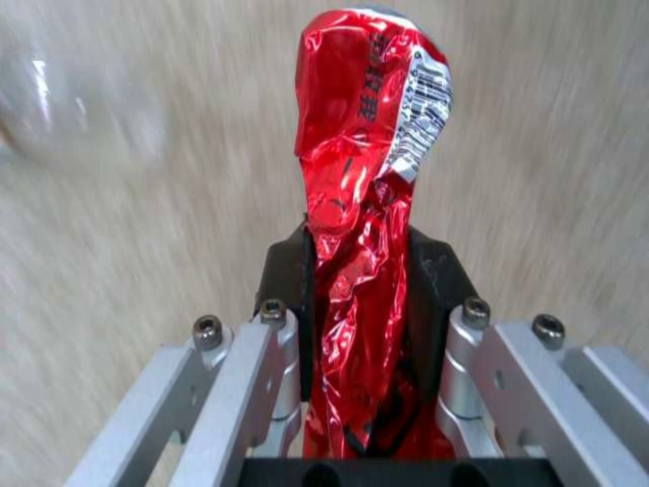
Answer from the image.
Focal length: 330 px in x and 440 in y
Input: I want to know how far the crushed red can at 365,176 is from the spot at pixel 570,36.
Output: 23.6 cm
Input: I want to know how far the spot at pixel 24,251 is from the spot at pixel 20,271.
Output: 1.0 cm
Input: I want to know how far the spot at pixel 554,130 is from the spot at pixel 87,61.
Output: 33.7 cm
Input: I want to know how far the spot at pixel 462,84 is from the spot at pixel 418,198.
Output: 7.6 cm
